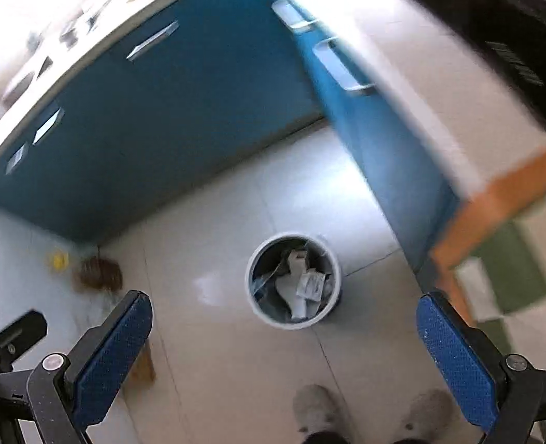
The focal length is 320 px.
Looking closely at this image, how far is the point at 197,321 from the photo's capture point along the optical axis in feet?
3.473

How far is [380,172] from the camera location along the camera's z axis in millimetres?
655

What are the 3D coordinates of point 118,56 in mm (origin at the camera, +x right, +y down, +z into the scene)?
(-389, -404, 647)

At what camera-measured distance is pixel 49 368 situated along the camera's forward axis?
0.063 meters

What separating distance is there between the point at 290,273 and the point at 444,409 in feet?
2.017

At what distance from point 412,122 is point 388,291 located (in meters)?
0.707

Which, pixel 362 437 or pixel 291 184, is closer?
pixel 362 437

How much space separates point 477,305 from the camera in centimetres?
27.4

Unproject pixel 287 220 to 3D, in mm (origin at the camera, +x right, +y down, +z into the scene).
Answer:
(48, -3, 1069)

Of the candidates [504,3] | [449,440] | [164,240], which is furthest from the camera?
[164,240]

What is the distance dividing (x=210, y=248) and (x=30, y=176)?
2.306 feet

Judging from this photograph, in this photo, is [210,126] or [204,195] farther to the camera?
[204,195]

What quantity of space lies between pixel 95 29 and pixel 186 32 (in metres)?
0.264

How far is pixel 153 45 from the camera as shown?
2.161 feet

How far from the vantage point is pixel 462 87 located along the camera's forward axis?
0.806 feet

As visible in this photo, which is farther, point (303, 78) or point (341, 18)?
point (303, 78)

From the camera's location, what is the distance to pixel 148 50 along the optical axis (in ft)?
2.194

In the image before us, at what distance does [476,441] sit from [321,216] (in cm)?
89.3

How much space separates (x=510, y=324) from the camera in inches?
8.31

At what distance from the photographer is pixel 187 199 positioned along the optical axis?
124.7 centimetres

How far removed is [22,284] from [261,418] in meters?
0.954

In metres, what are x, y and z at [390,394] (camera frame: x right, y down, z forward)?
(0.332, 0.504, 0.780)

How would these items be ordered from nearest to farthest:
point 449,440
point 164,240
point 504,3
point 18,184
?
point 504,3 → point 449,440 → point 18,184 → point 164,240
